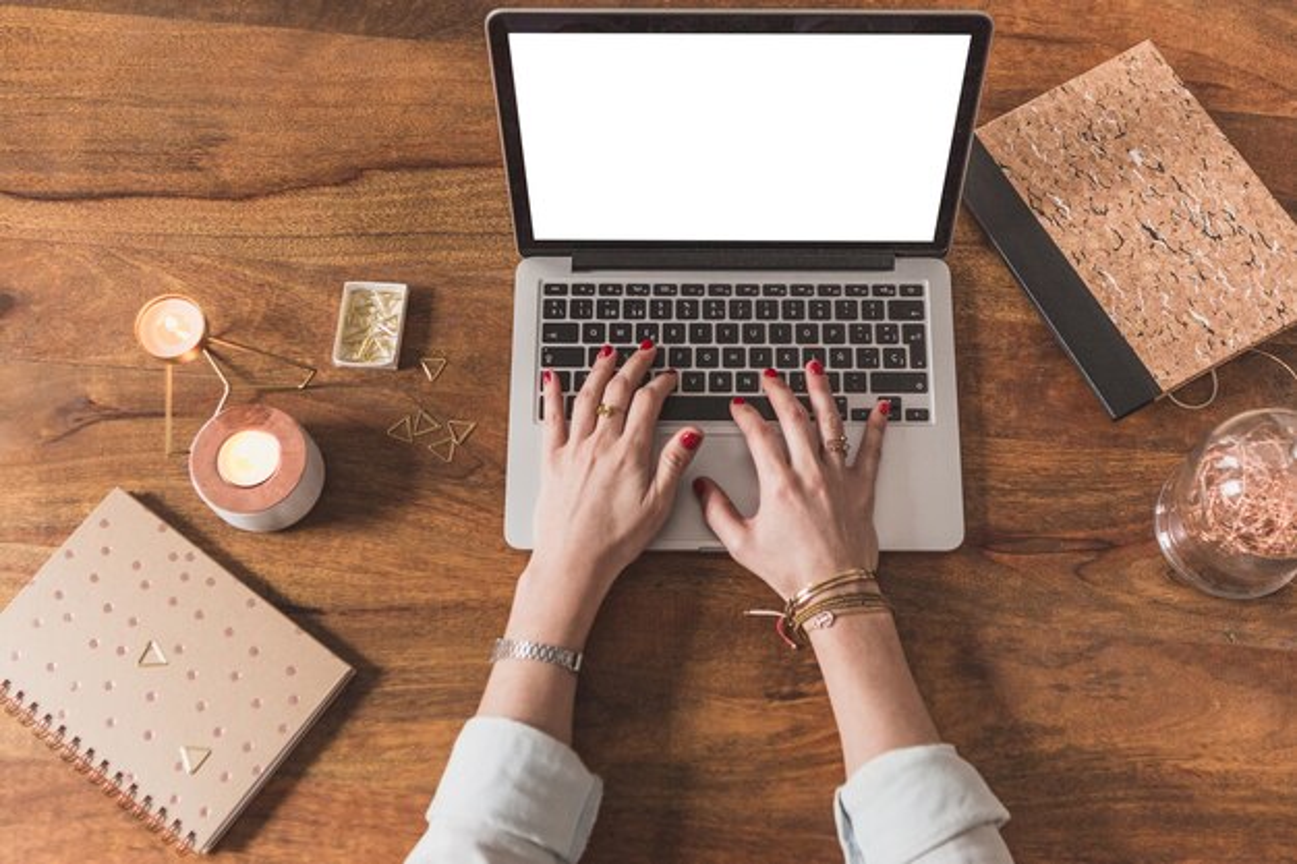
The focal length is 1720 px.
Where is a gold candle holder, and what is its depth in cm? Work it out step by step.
Position in the image: (191, 342)
Edges: (135, 320), (305, 388)
Span in pixels = √((305 - 135)² + (388 - 320)²) = 183 px
Physical span ≈ 12.3 cm
Depth = focal length × physical span / span in pixels = 1720 × 12.3 / 183 = 115.6 cm
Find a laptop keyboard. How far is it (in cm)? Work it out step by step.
Position in the image: (748, 340)
Edges: (541, 328), (927, 353)
Span in pixels = √((927 - 541)² + (353 - 328)²) = 387 px
Physical span ≈ 26.7 cm
Depth = focal length × physical span / span in pixels = 1720 × 26.7 / 387 = 118.7 cm
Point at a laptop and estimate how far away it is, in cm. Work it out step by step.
Position in the image: (740, 226)
Edges: (554, 11), (960, 541)
Span in pixels = √((960 - 554)² + (541 - 11)²) = 668 px
Physical span ≈ 45.1 cm
Depth = focal length × physical span / span in pixels = 1720 × 45.1 / 668 = 116.1 cm
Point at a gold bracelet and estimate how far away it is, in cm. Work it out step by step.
Position in the image: (823, 603)
Edges: (744, 614), (877, 581)
Span in pixels = √((877 - 744)² + (614 - 581)²) = 137 px
Physical span ≈ 8.9 cm
Depth = focal length × physical span / span in pixels = 1720 × 8.9 / 137 = 111.7 cm
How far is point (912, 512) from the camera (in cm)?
114.7
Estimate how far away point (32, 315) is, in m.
1.22
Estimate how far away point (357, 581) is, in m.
1.15
